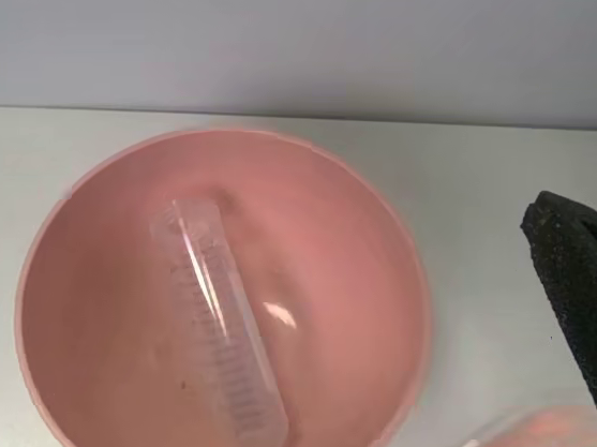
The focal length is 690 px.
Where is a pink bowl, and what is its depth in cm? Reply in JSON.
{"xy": [330, 267], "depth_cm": 29.6}
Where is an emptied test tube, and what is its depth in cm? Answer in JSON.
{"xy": [230, 358], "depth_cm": 29.9}
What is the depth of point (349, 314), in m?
0.288
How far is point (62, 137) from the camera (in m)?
0.380
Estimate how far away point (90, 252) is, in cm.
29.2
